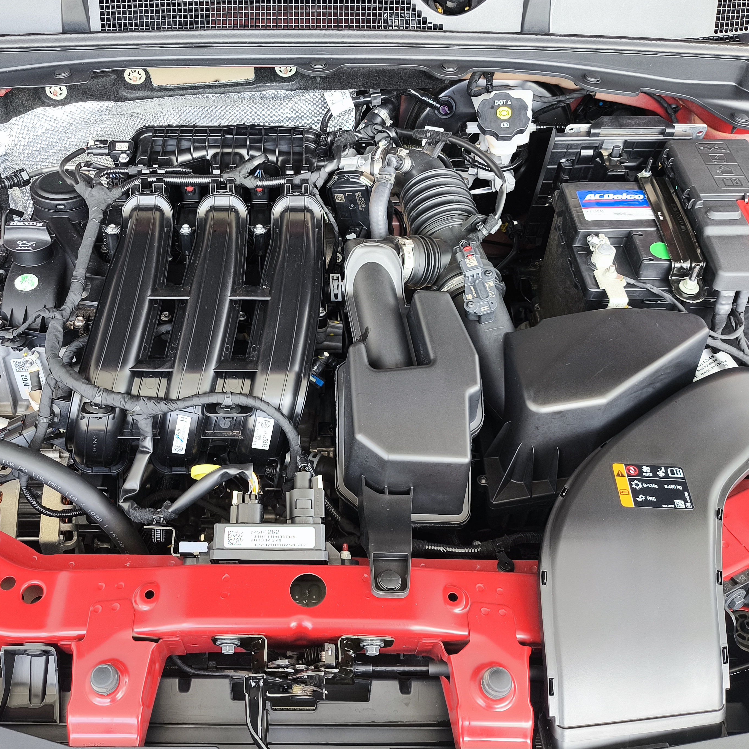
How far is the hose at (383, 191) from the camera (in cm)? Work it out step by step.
Endpoints: (387, 154), (377, 239)
Real size ~ 11.5 cm
Apparent size = sqrt((387 - 377)**2 + (239 - 154)**2) = 86 px
Focal length ~ 910 px
Distance from the camera = focal length * real size / apparent size = 910 * 11.5 / 86 = 121.7 cm
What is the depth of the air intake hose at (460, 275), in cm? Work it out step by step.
Endpoints: (418, 148), (490, 409)
Real size ~ 33.0 cm
Apparent size = sqrt((490 - 418)**2 + (409 - 148)**2) = 271 px
Distance from the camera = focal length * real size / apparent size = 910 * 33.0 / 271 = 110.8 cm
